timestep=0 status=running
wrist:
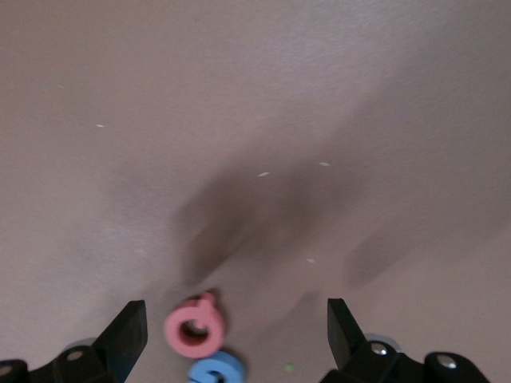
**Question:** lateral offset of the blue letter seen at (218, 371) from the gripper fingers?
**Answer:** The arm's lateral step to align the jaws with the blue letter seen at (218, 371) is 13 mm left.

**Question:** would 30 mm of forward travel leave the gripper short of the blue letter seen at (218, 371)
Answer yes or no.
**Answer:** No.

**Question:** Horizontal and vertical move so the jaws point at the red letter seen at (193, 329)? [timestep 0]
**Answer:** Lining the jaws up with the red letter seen at (193, 329) requires a translation of 27 mm left and 23 mm down.

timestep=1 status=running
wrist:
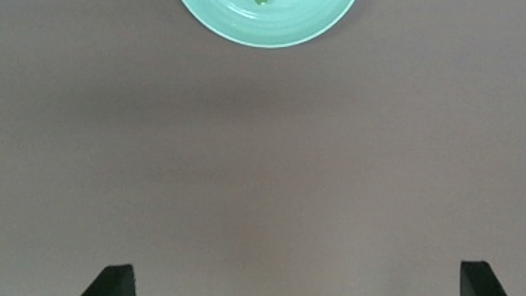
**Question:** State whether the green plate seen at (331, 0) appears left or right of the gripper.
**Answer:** In this image, the green plate seen at (331, 0) sits on the gripper's right.

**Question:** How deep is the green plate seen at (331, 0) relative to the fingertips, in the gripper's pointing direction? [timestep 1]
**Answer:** The green plate seen at (331, 0) lies ahead of the gripper tips, along the gripper axis, by 406 mm.

